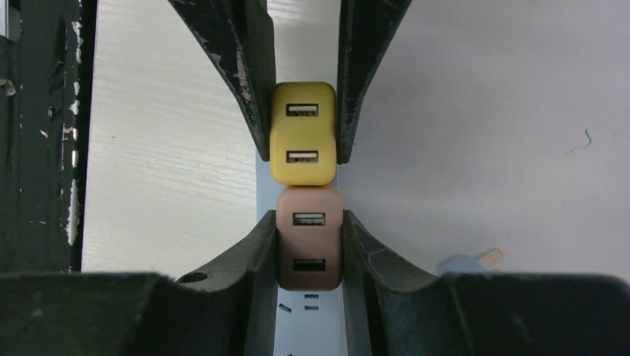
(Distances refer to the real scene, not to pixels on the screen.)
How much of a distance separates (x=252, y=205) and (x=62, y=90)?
144mm

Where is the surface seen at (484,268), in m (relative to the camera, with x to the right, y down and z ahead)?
(0.110, 0.058, 0.205)

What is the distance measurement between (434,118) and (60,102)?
239mm

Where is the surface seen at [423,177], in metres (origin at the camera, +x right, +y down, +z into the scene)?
(0.068, -0.001, 0.199)

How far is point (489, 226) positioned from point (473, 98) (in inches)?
3.16

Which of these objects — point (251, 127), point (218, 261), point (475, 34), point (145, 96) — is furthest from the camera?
point (145, 96)

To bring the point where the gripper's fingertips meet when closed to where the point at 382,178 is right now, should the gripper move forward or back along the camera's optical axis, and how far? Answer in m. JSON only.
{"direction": "forward", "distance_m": 0.051}

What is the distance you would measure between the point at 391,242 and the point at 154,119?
0.563 ft

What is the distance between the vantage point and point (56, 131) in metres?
0.211

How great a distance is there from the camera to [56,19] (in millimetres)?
199

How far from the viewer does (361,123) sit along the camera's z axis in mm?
196

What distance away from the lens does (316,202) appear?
0.401 feet

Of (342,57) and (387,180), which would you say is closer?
(342,57)

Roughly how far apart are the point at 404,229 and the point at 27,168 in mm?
256

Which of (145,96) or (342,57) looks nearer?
(342,57)

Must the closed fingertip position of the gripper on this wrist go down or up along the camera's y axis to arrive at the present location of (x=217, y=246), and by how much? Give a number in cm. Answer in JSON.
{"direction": "down", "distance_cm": 2.9}

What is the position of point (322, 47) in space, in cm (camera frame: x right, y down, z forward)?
(0.6, -7.9, 19.1)

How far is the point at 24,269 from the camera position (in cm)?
22.9

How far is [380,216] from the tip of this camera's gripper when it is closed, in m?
0.071

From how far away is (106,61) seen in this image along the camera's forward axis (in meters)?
0.202

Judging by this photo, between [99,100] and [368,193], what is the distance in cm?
18.4

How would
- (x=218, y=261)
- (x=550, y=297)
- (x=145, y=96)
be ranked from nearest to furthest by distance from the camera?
(x=550, y=297)
(x=218, y=261)
(x=145, y=96)

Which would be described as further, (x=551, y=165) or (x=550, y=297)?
(x=551, y=165)

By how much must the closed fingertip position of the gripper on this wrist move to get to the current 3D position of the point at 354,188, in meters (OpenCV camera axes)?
(0.028, -0.011, 0.054)

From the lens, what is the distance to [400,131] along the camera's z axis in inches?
7.70

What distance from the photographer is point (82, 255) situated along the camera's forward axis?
0.226 m

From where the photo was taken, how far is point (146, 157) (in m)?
0.210
